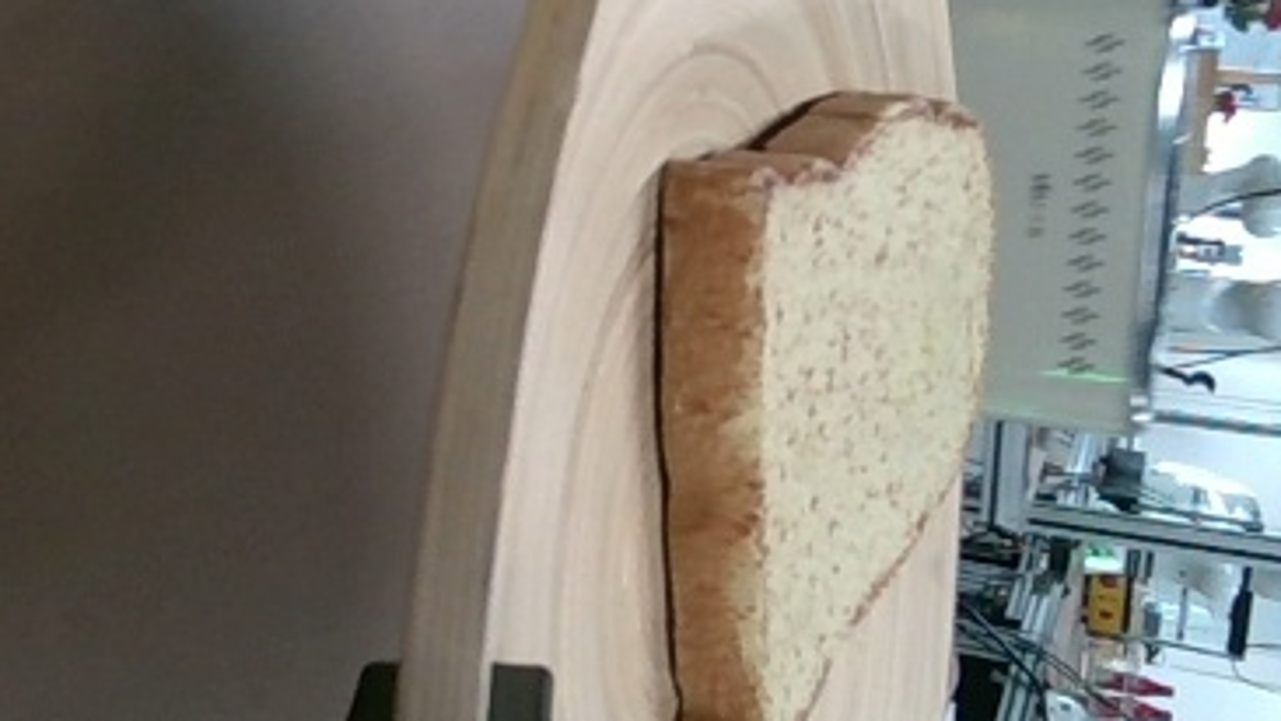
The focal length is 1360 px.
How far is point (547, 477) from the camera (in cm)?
19.3
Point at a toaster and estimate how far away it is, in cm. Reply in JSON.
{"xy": [1069, 183], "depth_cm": 62.6}
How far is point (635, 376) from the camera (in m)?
0.22
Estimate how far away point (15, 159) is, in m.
0.23
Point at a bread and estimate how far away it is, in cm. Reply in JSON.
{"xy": [824, 414], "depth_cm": 25.2}
